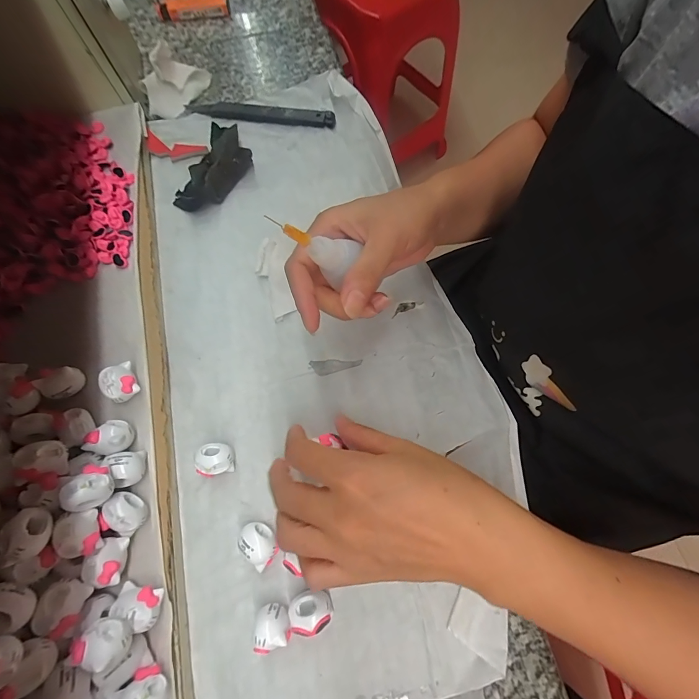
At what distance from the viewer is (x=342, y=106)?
346mm

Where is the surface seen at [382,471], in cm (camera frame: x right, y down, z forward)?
(1.6, 5.9, 17.2)

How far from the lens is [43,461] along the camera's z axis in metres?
0.209

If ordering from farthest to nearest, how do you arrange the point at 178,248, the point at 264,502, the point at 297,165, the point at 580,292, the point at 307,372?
the point at 297,165 → the point at 178,248 → the point at 307,372 → the point at 264,502 → the point at 580,292

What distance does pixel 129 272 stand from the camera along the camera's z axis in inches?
11.13

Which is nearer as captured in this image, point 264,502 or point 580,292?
point 580,292

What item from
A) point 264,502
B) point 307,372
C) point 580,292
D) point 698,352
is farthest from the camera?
point 307,372

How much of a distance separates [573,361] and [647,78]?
0.149m

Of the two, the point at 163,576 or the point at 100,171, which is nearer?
the point at 163,576

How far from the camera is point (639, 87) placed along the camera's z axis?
0.184m

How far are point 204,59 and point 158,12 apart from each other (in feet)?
0.328

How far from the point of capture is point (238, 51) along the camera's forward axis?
15.33 inches

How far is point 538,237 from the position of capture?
0.230 meters

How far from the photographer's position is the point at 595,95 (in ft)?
0.678

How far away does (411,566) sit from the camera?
170 mm

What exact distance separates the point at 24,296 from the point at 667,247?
16.35 inches

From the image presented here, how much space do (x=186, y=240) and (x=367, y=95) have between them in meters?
0.911

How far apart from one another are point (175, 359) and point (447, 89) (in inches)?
52.20

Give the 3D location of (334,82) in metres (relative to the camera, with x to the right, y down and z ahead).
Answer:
(-0.014, -0.261, 0.348)

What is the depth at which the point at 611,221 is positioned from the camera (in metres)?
0.192

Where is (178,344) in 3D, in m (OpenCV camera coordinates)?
(-0.133, -0.004, 0.278)

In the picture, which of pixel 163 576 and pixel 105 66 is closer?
pixel 163 576

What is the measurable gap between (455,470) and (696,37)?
8.92 inches
